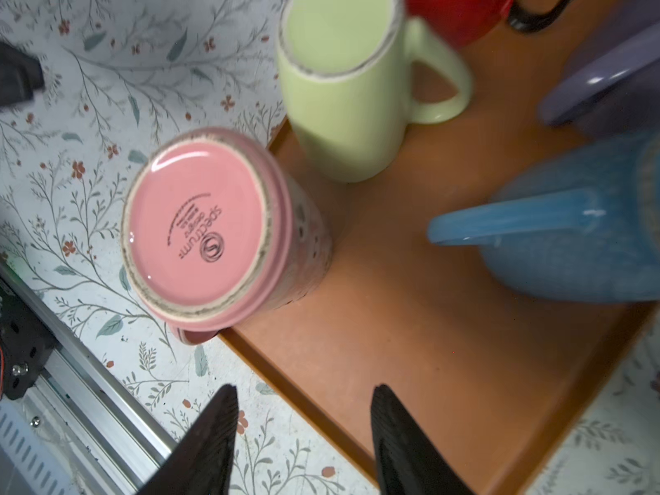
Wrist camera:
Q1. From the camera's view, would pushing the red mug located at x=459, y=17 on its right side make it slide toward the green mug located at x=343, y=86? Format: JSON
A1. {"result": "yes"}

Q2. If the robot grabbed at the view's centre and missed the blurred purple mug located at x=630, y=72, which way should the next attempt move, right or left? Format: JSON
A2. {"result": "right"}

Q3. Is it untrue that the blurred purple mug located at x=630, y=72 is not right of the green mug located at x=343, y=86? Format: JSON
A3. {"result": "yes"}

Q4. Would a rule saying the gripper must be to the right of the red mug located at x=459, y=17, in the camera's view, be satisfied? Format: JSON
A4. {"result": "no"}

